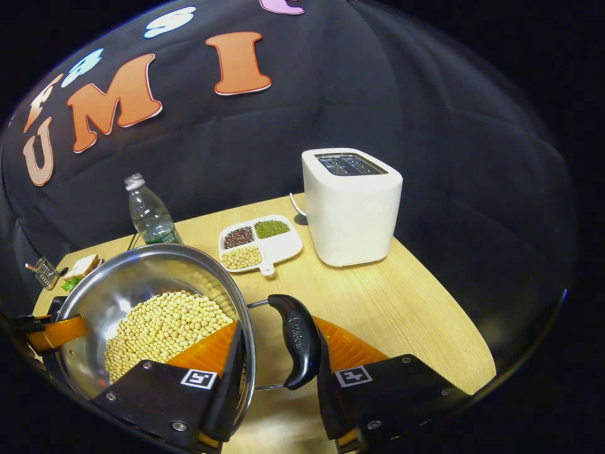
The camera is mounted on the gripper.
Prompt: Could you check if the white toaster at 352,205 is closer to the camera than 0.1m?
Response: Nope

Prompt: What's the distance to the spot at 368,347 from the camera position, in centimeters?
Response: 8.8

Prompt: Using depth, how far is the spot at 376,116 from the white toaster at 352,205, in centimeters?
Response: 54.8

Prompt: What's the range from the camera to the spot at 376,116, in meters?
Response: 0.563

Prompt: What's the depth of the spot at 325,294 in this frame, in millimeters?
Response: 271

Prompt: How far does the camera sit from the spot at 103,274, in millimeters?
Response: 139

